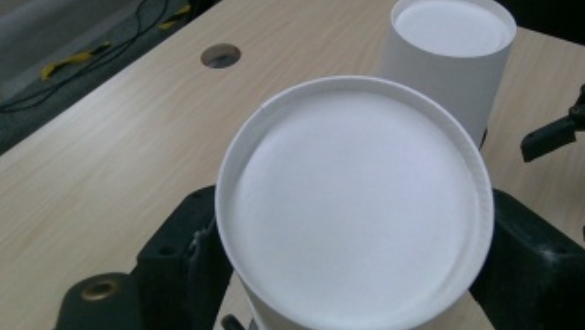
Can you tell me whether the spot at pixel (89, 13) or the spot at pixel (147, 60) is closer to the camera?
The spot at pixel (147, 60)
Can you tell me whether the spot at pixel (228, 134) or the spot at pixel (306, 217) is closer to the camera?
The spot at pixel (306, 217)
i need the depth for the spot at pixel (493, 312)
Roughly 8.1cm
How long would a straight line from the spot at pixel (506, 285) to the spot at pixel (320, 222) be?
Roughly 4.0cm
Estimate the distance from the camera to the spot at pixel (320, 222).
Roughly 7.7cm
